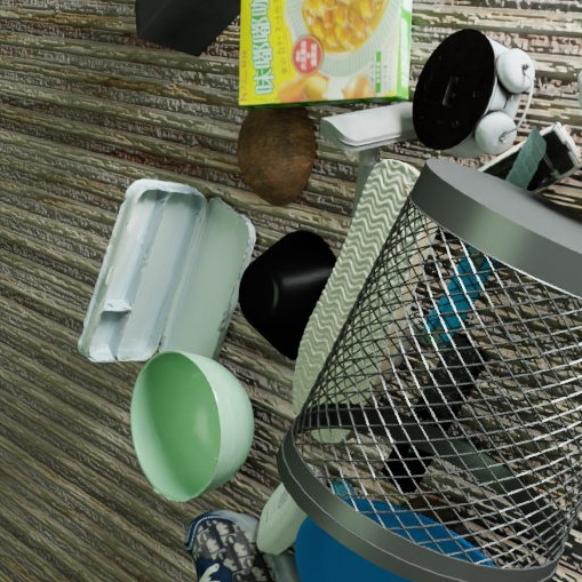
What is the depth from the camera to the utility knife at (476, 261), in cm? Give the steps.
Edges: (544, 139), (433, 343)
True span parallel to the image plane ≈ 18.1 cm
Span in the image = √((544 − 433)² + (343 − 139)²) = 232 px
Focal length ≈ 1050 px
Distance = focal length × true span ÷ span in the image = 1050 × 18.1 ÷ 232 = 81.9 cm
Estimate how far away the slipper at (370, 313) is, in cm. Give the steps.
Edges: (408, 163), (322, 403)
True span parallel to the image plane ≈ 22.0 cm
Span in the image = √((408 − 322)² + (403 − 163)²) = 255 px
Distance = focal length × true span ÷ span in the image = 1050 × 22.0 ÷ 255 = 90.6 cm
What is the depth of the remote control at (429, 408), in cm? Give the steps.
Edges: (470, 341), (398, 488)
True span parallel to the image plane ≈ 13.8 cm
Span in the image = √((470 − 398)² + (488 − 341)²) = 164 px
Distance = focal length × true span ÷ span in the image = 1050 × 13.8 ÷ 164 = 88.4 cm
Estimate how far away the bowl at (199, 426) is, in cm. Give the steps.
Edges: (183, 351), (183, 502)
True span parallel to the image plane ≈ 15.2 cm
Span in the image = 502 − 351 = 151 px
Distance = focal length × true span ÷ span in the image = 1050 × 15.2 ÷ 151 = 105.7 cm
